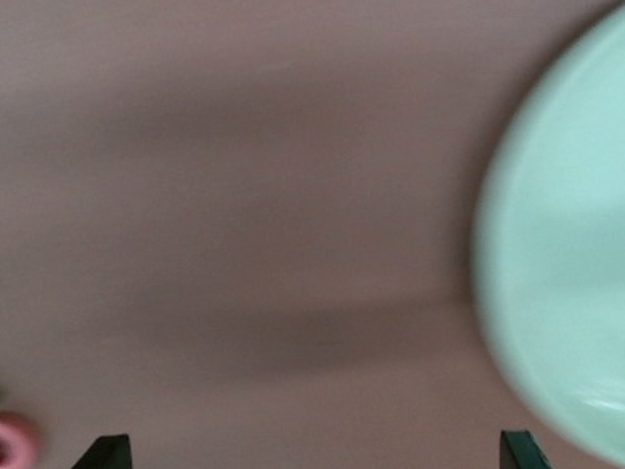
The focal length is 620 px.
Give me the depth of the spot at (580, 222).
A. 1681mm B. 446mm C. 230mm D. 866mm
C. 230mm
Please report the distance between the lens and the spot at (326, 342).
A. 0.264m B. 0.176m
A. 0.264m
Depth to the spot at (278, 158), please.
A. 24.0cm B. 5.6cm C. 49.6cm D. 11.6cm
A. 24.0cm
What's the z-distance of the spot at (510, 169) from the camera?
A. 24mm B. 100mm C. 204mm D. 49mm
C. 204mm
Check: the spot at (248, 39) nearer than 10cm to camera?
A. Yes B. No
B. No
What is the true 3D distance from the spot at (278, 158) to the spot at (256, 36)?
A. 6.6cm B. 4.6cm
B. 4.6cm
